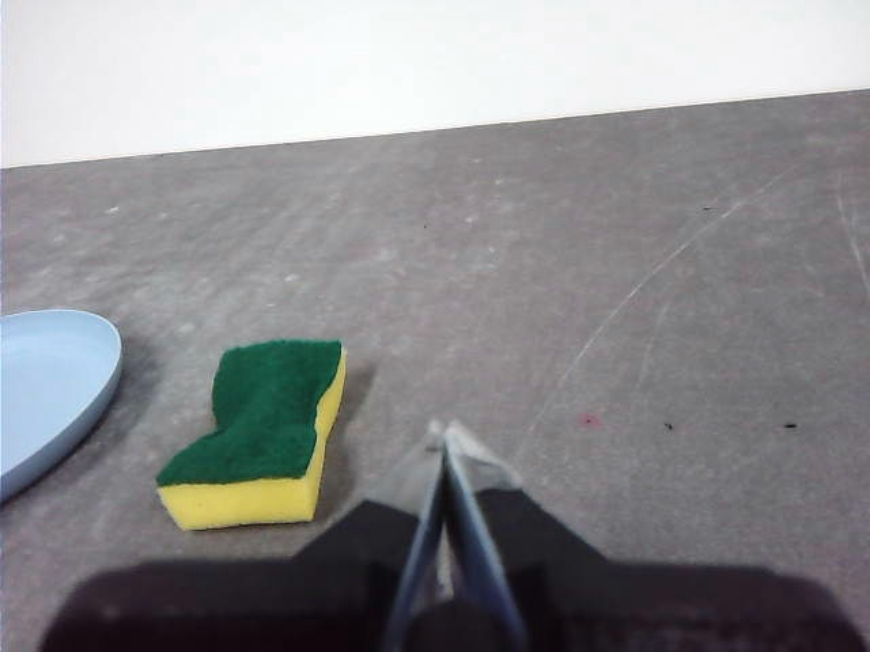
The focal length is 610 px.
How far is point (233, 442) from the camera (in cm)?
27.6
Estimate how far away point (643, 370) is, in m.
0.33
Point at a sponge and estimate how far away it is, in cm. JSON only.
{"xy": [252, 472], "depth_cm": 26.1}
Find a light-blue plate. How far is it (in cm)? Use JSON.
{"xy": [61, 353], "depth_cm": 41.3}
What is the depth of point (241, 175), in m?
0.72
